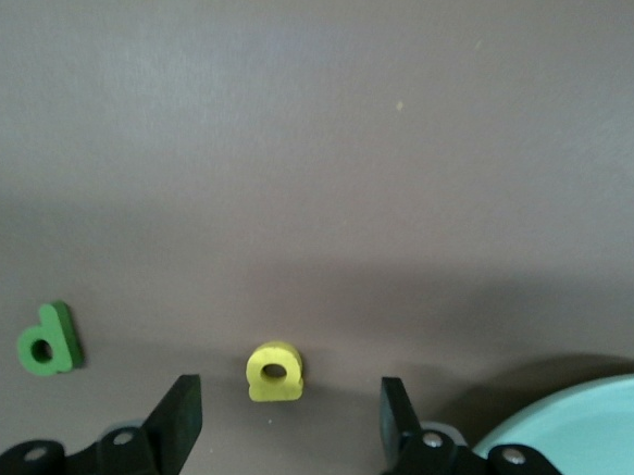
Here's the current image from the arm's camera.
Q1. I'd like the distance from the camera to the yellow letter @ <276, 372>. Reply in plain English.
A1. Somewhere near 0.192 m.

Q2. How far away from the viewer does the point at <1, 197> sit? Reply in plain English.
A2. Depth: 0.192 m.

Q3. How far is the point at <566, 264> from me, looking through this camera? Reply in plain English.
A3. Somewhere near 0.180 m.

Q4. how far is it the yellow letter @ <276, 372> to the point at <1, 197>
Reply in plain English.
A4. Best guess: 0.149 m.

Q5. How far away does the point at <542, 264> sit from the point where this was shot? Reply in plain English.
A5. 0.181 m or so.

